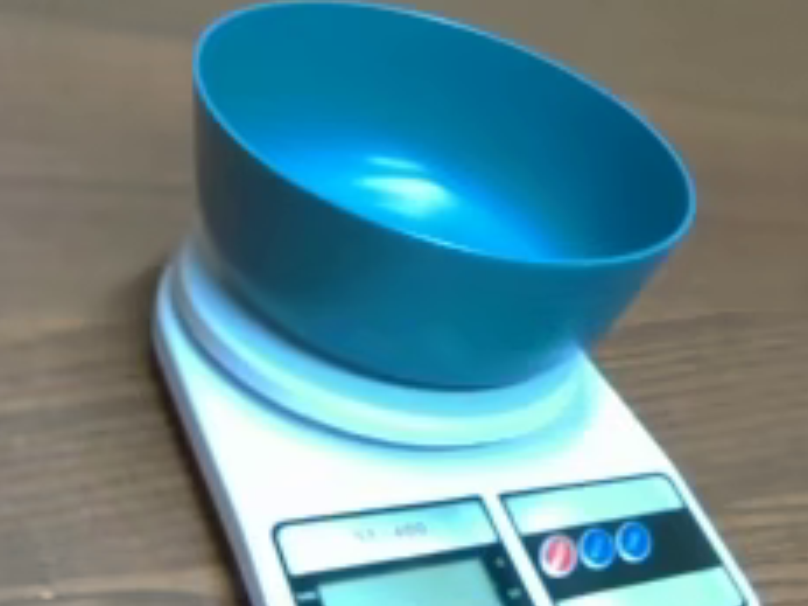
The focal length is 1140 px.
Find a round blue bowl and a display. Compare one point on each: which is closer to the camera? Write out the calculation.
Round blue bowl: pixel (445, 194), depth ≈ 44.6 cm
Display: pixel (424, 597), depth ≈ 30.7 cm
Depths: 30.7 < 44.6
Answer: display
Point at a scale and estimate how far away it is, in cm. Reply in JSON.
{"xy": [477, 544], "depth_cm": 32.8}
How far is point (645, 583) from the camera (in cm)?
34.3
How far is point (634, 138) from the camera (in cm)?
41.6
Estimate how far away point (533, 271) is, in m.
0.307
